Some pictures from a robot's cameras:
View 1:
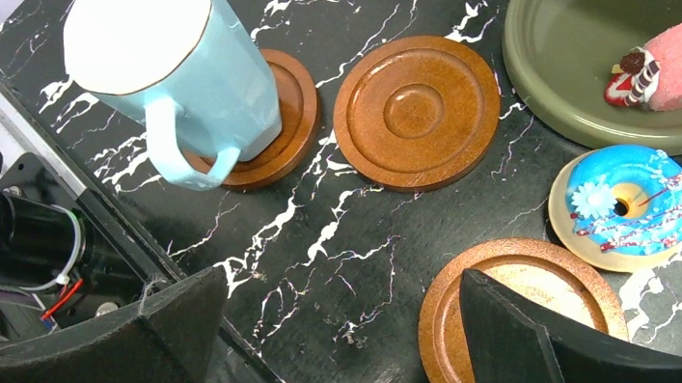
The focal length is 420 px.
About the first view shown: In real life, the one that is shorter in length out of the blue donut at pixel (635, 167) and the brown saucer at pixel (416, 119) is the blue donut.
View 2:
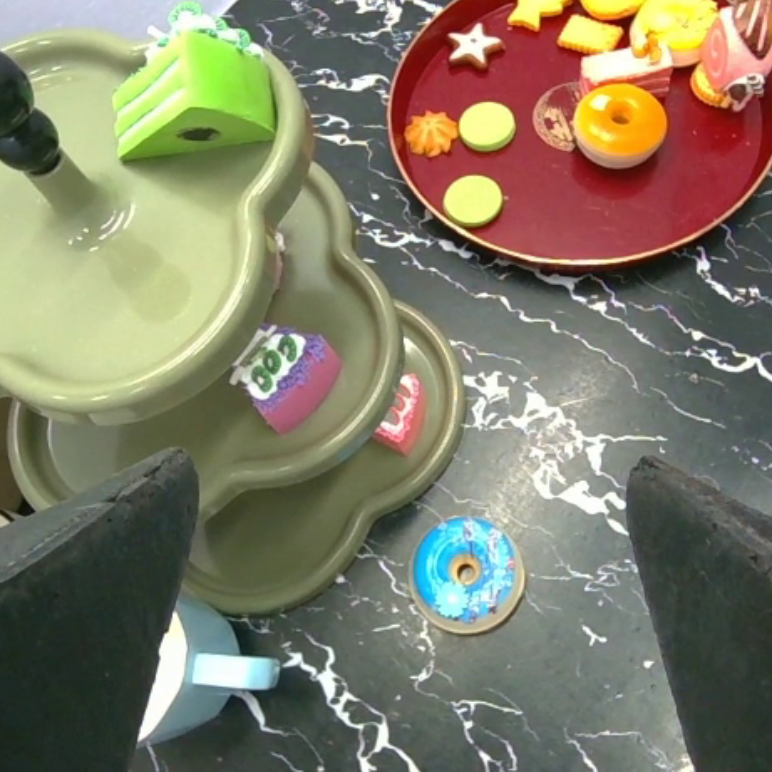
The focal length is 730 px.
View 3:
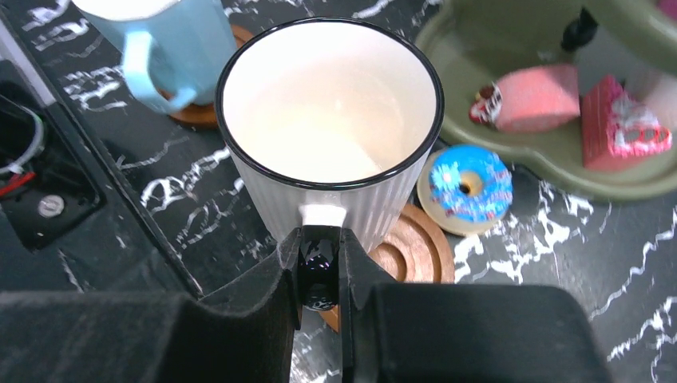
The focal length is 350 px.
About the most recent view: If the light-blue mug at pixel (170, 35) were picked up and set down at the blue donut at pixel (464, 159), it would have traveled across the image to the right.
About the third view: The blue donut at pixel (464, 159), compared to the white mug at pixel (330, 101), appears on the right side in the image.
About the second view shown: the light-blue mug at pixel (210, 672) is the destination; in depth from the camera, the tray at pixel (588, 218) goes closer
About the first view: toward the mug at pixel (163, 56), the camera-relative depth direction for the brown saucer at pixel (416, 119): closer
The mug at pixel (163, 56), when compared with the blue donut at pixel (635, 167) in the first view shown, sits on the left.
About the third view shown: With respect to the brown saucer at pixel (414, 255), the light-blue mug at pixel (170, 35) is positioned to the left in the frame.
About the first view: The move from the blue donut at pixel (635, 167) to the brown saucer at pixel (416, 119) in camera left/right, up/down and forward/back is 10.6 cm to the left, 4.1 cm up and 6.1 cm forward.
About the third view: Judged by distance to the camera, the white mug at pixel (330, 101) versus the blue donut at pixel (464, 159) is closer.
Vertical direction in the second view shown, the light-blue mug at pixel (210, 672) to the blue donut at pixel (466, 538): up.
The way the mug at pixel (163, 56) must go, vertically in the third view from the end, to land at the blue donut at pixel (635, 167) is down.
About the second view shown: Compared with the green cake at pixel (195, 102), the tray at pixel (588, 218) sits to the right in the photo.
